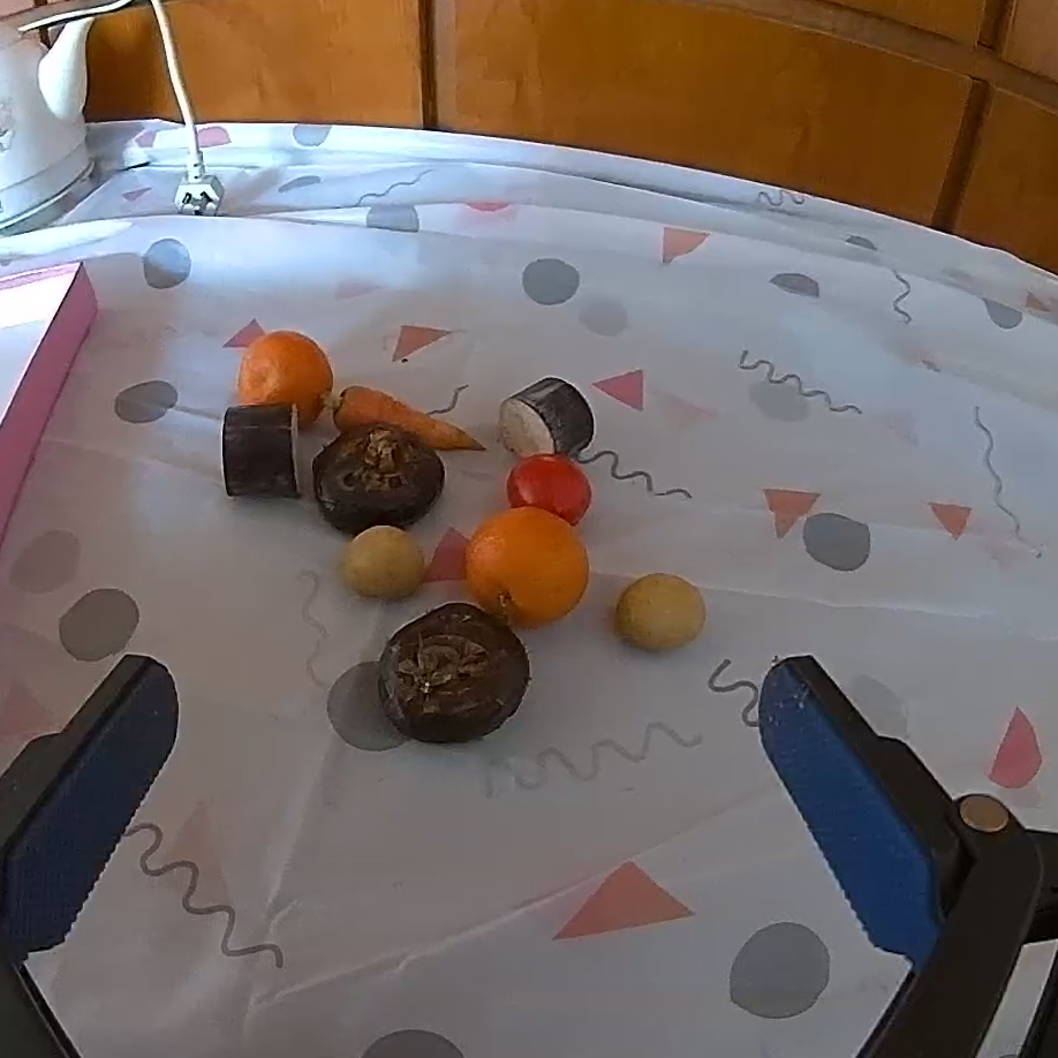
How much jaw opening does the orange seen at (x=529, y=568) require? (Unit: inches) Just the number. 1.5
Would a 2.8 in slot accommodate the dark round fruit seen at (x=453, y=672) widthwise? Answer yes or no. yes
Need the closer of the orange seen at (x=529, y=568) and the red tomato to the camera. orange
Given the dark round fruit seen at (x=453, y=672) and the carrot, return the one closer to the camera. dark round fruit
